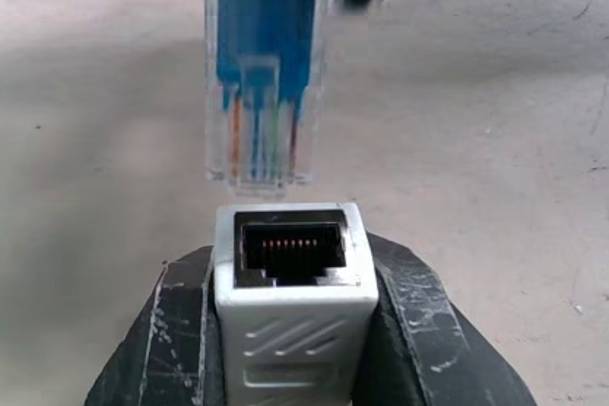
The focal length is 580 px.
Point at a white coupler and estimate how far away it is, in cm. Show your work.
Position in the image: (289, 329)
Opposite edges: (217, 318), (372, 314)
Apparent size = √((372 − 217)² + (318 − 314)²) = 155 px
True size ≈ 2.0 cm
Distance from the camera = focal length × true size ÷ apparent size = 580 × 2.0 ÷ 155 = 7.5 cm
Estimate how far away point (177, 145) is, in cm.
13.7
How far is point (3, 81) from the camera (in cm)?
15.8
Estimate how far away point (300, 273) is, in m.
0.086
